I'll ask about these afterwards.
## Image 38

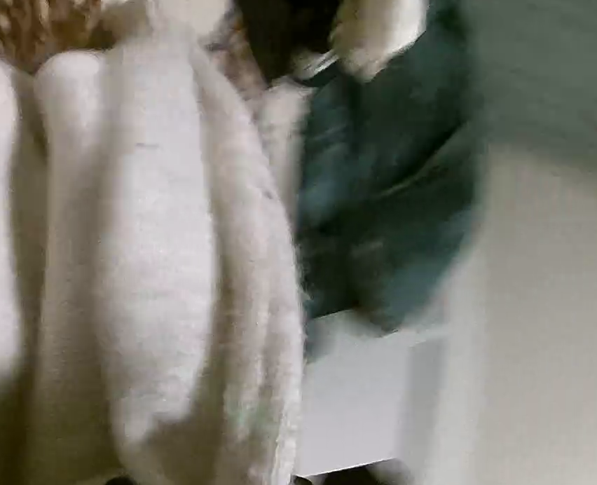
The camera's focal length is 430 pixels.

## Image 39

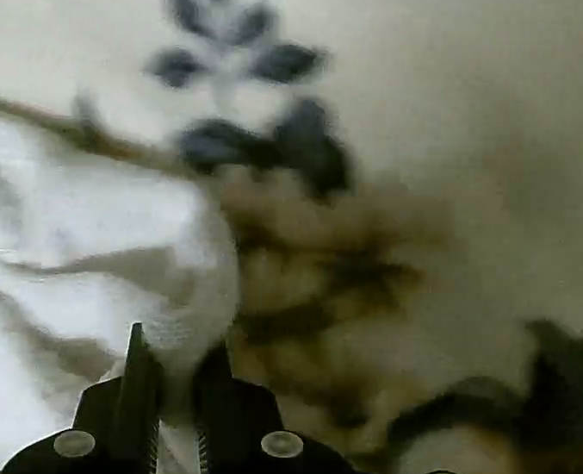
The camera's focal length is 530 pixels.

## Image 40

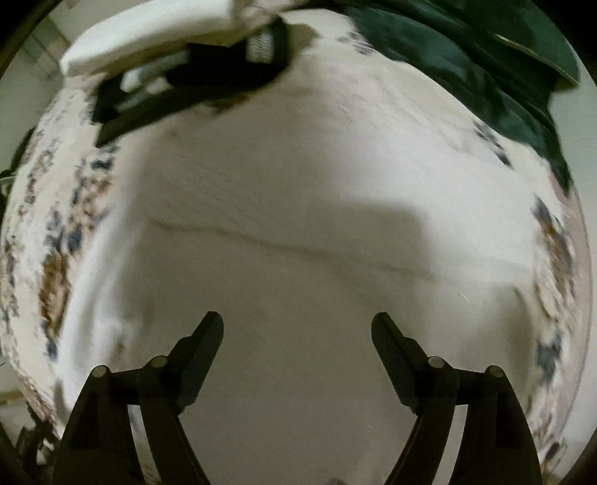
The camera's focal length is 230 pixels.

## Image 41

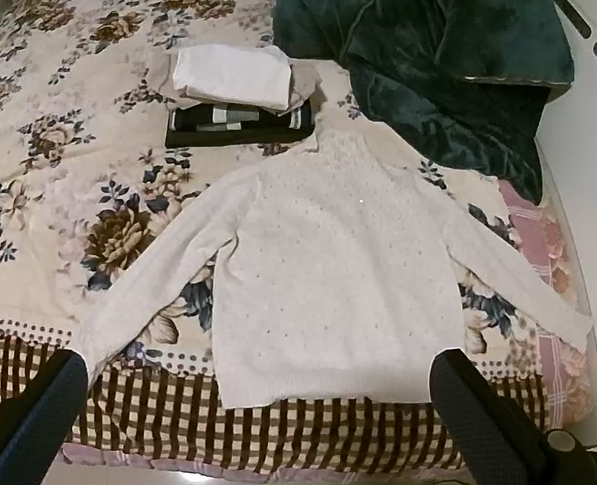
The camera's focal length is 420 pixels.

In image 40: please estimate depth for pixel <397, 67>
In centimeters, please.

16.2 cm

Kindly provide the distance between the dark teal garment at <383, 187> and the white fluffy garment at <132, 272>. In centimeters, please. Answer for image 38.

73.4 cm

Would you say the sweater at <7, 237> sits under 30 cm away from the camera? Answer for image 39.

Yep

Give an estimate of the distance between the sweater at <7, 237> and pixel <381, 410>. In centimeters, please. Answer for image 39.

13.6 cm

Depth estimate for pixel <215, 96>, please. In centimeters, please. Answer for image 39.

14.3 cm

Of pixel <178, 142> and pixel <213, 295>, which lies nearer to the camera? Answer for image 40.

Pixel <213, 295>

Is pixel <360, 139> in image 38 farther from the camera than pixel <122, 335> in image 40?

Yep

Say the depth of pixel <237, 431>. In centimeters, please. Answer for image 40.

10.6 cm

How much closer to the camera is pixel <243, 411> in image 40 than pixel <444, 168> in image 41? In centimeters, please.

83.5 cm

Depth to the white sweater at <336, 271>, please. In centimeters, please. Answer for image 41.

78.0 cm

